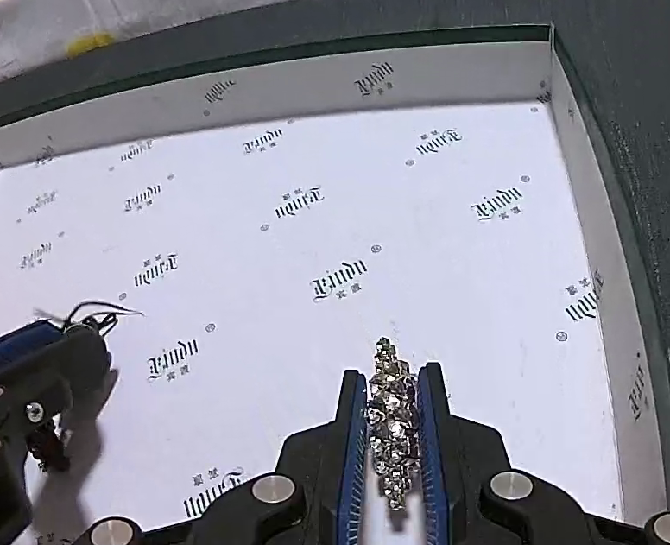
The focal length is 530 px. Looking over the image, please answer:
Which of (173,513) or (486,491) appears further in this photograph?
(173,513)

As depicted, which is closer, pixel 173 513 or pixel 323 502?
pixel 323 502

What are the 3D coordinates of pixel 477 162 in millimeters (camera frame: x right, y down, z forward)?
(52, -40, 186)

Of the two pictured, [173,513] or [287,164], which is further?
[287,164]

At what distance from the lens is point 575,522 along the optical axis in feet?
0.210

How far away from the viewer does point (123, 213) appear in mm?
216

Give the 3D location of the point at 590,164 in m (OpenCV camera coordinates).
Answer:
(0.077, -0.033, 0.145)

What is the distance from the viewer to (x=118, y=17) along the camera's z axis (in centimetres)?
45.1

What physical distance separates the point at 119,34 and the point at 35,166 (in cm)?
25.8

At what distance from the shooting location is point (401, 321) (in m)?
0.150

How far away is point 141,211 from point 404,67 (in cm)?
12.5

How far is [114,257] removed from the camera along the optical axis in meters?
0.199

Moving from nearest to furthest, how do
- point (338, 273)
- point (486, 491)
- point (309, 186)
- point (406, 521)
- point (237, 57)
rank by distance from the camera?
point (486, 491)
point (406, 521)
point (338, 273)
point (309, 186)
point (237, 57)

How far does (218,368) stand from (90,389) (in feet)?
0.145

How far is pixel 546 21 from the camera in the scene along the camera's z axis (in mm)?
280

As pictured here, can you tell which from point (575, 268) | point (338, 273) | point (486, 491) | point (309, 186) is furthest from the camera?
point (309, 186)

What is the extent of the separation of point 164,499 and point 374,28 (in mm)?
299

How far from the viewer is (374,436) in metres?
0.119

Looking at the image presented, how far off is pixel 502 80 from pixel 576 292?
0.103m

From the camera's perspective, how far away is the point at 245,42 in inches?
13.63

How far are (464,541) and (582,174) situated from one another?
128mm

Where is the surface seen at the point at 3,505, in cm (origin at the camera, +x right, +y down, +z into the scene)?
(-6.7, 4.6, 8.3)

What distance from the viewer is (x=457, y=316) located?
14.7 cm
